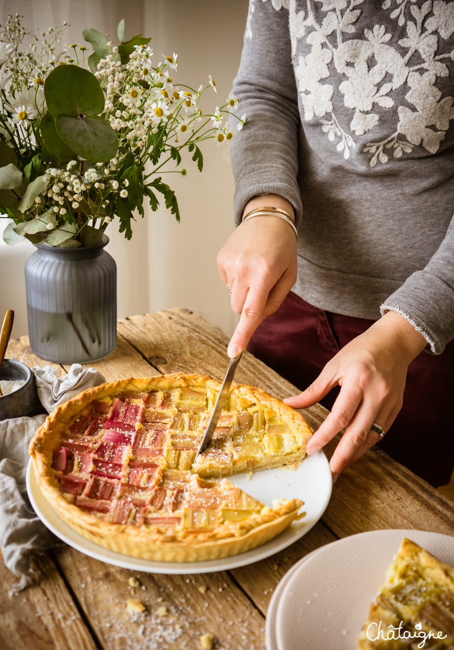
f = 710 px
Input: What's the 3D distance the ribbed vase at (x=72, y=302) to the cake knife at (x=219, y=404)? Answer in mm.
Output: 260 mm
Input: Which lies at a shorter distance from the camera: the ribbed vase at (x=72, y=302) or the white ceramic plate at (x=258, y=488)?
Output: the white ceramic plate
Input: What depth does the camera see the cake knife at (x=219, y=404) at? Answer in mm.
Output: 807 mm
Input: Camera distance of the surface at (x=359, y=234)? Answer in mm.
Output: 993 mm
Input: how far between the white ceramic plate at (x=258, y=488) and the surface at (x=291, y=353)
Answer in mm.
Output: 406 mm
